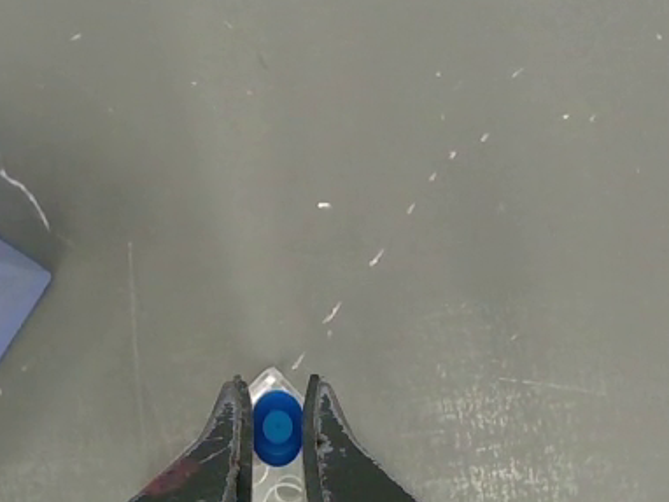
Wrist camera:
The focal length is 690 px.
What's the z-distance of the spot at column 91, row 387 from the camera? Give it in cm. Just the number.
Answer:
25.8
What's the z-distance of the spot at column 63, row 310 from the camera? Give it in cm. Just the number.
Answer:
26.1
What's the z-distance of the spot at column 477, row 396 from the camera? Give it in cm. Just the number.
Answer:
26.0
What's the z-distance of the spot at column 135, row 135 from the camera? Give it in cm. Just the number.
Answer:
27.0
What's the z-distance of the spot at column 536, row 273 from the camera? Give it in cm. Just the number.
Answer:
26.6
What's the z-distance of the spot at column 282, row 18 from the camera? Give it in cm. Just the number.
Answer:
27.7
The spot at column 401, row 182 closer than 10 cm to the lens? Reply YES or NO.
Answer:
NO
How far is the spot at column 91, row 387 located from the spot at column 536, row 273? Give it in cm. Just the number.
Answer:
17.7
